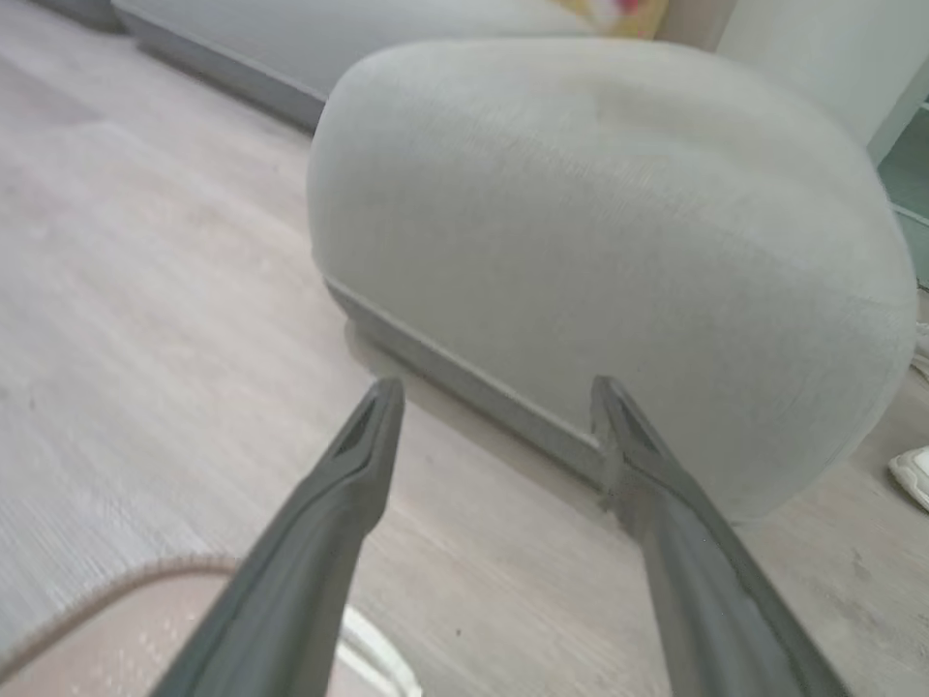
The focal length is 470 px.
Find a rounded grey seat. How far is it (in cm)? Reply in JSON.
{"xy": [612, 212], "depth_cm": 37.4}
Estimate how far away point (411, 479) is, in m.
0.528
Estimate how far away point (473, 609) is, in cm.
44.0
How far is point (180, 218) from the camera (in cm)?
79.5
